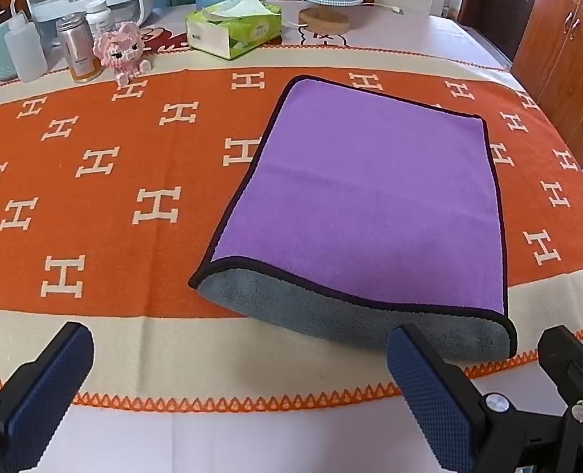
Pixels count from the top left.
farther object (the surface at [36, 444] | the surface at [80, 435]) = surface at [80, 435]
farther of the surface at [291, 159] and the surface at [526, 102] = surface at [526, 102]
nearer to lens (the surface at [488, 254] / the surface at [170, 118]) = surface at [488, 254]
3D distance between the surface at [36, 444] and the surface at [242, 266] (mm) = 218
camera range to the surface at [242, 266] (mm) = 274
